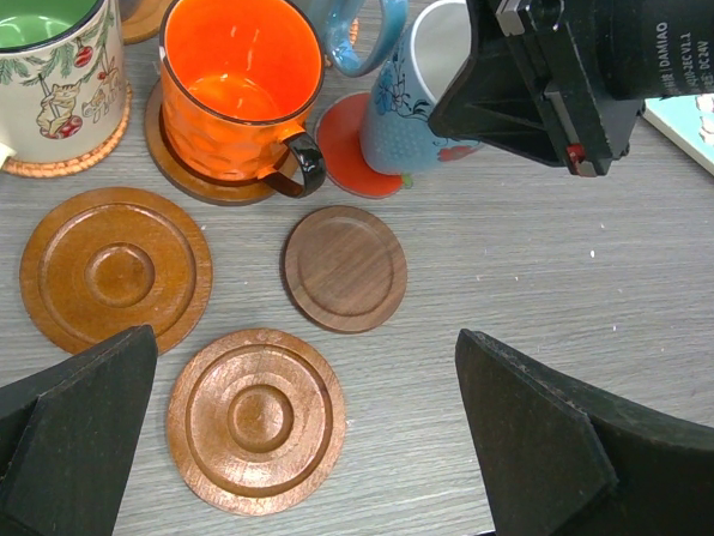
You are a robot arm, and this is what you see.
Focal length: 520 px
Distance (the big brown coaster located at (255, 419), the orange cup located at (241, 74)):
224 millimetres
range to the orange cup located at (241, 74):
346 millimetres
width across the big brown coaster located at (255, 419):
107 millimetres
